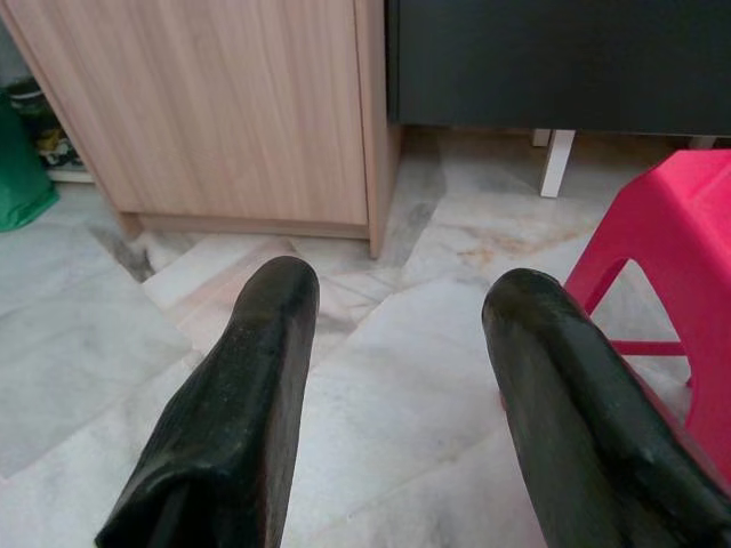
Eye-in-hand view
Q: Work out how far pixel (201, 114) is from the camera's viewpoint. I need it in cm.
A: 79.1 centimeters
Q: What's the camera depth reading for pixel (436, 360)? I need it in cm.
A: 78.0 centimeters
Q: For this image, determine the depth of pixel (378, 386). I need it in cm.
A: 74.9 centimeters
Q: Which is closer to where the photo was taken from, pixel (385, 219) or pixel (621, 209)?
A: Pixel (621, 209)
